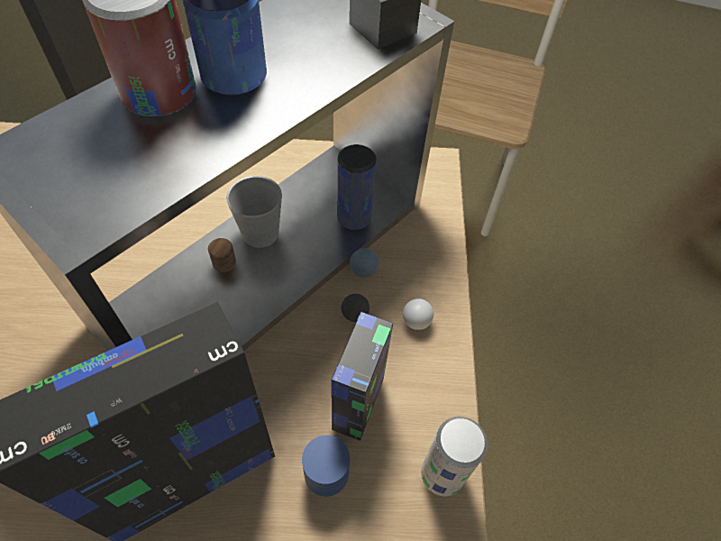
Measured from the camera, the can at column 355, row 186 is 79.6 cm away.
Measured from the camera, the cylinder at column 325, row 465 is 64.1 cm away.
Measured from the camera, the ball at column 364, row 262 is 82.2 cm away.
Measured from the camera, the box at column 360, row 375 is 59.7 cm away.
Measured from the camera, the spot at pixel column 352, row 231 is 88.2 cm away.
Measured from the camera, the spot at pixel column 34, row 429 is 42.3 cm away.
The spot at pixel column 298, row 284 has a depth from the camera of 82.5 cm.
